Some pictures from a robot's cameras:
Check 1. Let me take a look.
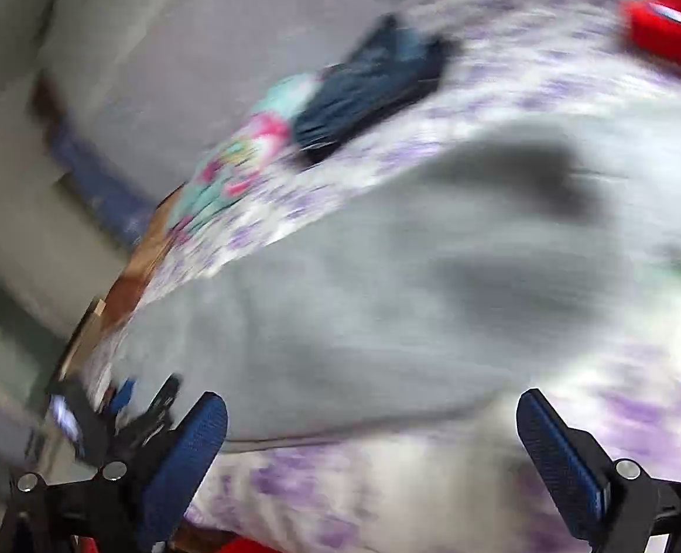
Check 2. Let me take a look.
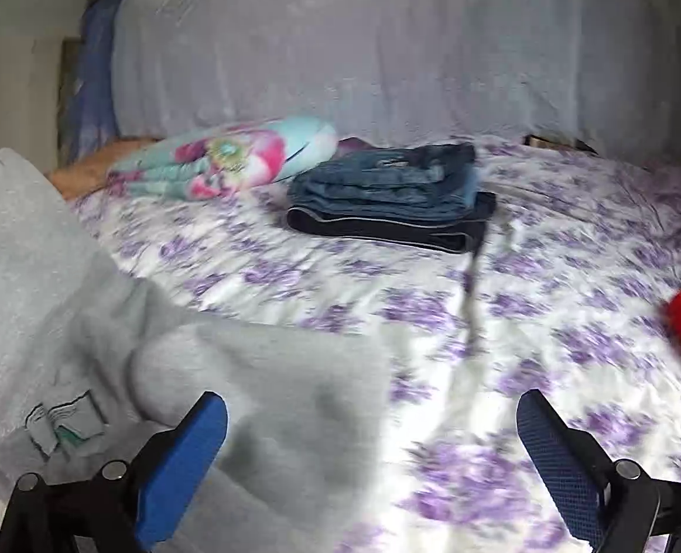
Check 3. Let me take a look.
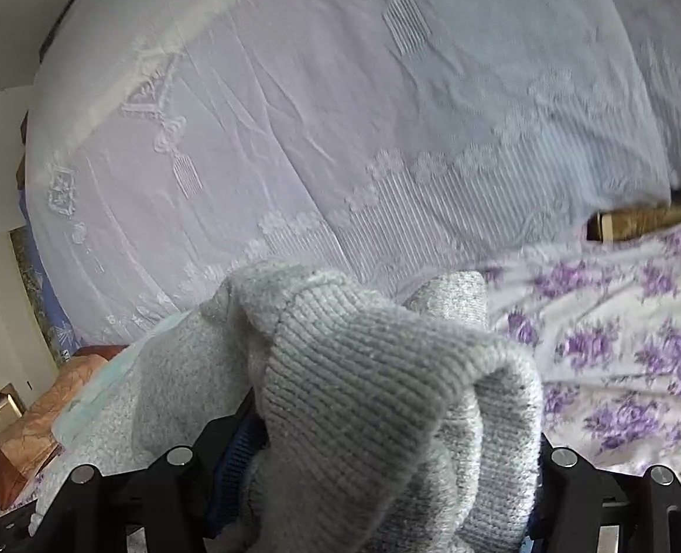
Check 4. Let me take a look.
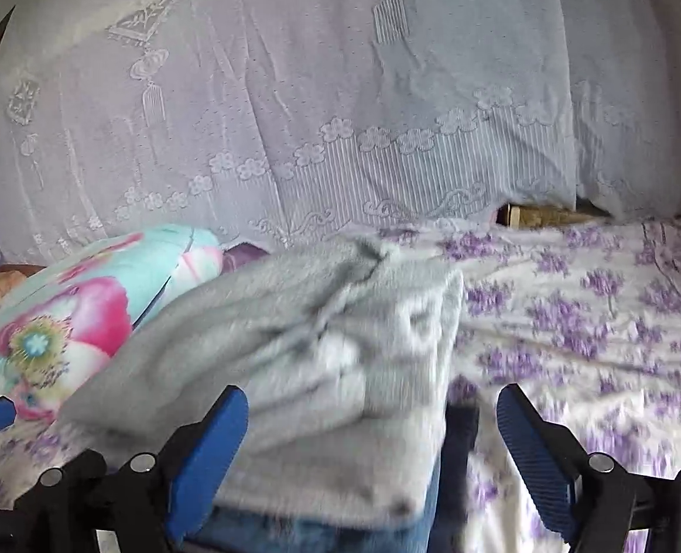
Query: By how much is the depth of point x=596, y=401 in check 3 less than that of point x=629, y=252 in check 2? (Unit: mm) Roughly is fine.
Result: 189 millimetres.
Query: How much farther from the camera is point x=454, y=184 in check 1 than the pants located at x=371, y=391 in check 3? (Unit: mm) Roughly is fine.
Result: 123 millimetres.
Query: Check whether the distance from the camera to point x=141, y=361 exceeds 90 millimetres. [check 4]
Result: Yes.
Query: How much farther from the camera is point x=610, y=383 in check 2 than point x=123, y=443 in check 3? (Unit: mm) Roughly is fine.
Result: 51 millimetres.
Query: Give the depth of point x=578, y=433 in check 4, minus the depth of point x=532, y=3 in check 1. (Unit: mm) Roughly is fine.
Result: -183 millimetres.
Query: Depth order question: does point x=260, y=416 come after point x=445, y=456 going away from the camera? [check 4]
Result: No.
